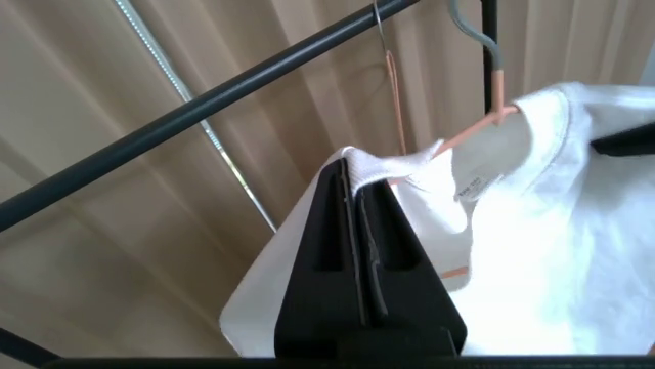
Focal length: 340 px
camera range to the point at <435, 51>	65.5cm
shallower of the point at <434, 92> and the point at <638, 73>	the point at <434, 92>
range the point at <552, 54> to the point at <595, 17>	11.4cm
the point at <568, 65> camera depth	79.5cm
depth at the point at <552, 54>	76.1cm
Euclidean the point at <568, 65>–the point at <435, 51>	39.5cm
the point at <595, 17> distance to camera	74.4cm
